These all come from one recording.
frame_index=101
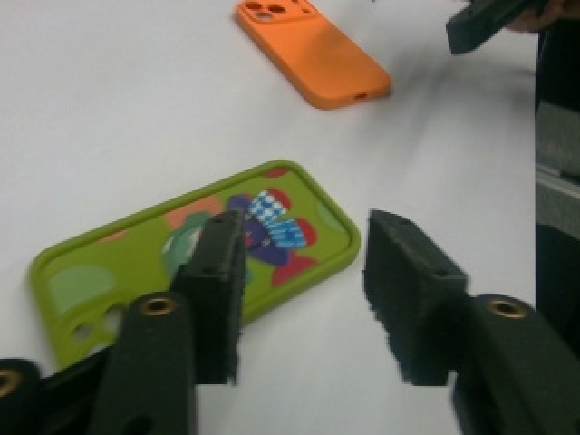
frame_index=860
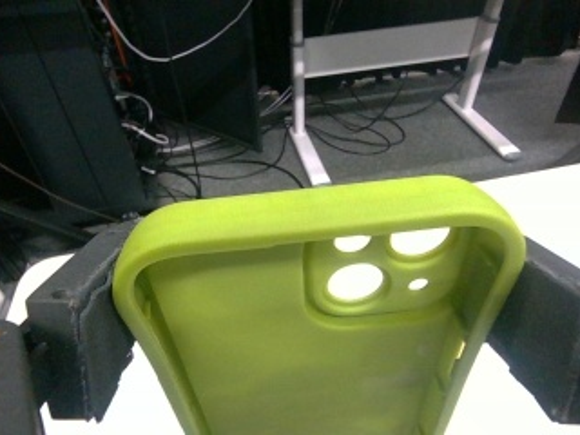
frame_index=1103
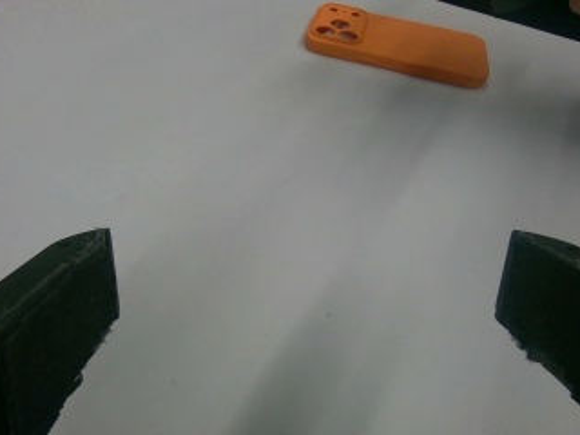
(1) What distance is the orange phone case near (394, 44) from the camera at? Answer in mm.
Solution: About 335 millimetres.
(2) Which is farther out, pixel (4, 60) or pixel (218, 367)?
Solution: Pixel (4, 60).
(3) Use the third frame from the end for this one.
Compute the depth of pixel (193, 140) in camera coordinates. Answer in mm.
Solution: About 252 millimetres.
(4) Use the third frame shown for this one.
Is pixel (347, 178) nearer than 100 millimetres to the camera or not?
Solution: No.
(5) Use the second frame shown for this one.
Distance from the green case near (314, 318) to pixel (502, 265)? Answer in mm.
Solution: About 38 millimetres.
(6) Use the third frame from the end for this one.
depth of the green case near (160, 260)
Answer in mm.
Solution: About 183 millimetres.
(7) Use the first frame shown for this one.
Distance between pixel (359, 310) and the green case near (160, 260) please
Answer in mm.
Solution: About 101 millimetres.
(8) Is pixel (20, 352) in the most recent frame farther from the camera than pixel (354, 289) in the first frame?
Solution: No.
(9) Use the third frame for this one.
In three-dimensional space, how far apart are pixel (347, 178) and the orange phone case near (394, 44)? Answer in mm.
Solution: About 161 millimetres.
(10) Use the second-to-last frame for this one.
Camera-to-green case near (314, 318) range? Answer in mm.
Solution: About 87 millimetres.
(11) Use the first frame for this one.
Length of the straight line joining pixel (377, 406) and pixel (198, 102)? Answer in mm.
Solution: About 219 millimetres.
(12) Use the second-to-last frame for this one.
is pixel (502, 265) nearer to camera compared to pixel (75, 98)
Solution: Yes.
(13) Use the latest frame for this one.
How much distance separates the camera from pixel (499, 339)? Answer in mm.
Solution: About 191 millimetres.
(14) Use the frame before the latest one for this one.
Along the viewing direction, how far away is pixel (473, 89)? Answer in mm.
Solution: About 1761 millimetres.
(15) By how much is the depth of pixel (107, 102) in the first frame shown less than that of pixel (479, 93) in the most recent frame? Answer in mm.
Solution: 62 millimetres.
